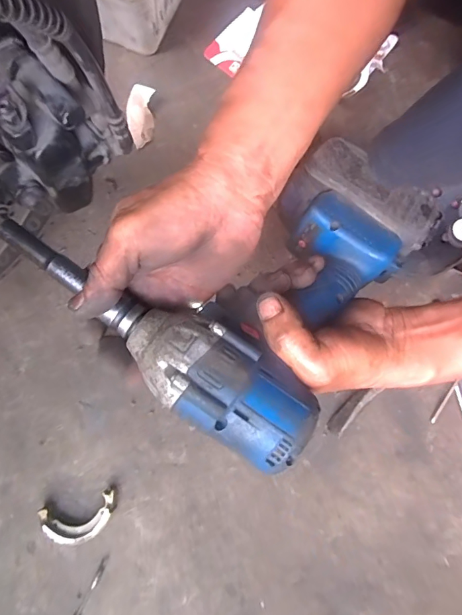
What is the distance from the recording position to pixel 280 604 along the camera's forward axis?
405 mm

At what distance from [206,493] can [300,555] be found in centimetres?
10.4

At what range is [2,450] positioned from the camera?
42.4 centimetres

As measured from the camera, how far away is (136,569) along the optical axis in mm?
408

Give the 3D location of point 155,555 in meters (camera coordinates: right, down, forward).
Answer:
(-0.072, 0.236, 0.410)

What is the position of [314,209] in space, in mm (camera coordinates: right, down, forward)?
(62, -73, 311)

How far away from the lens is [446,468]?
422 millimetres

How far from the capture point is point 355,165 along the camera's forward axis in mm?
330

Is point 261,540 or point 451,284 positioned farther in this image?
point 451,284

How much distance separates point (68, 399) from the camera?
43.2 cm

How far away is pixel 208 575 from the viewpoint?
1.326 feet

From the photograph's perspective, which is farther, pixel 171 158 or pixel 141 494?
pixel 171 158

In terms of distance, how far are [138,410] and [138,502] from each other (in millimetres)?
87

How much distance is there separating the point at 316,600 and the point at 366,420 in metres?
0.172

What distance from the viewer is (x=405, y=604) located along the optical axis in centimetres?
40.4

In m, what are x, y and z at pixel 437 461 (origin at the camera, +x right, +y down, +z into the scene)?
(0.202, 0.151, 0.422)

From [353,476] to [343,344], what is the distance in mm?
220

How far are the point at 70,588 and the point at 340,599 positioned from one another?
25.3 centimetres

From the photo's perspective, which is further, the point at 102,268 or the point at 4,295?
the point at 4,295

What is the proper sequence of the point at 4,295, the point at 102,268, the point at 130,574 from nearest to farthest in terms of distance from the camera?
the point at 102,268 < the point at 130,574 < the point at 4,295

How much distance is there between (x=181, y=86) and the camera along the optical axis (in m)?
0.491

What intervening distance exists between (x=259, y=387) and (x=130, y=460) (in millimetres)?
238

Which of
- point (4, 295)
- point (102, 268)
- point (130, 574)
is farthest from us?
point (4, 295)
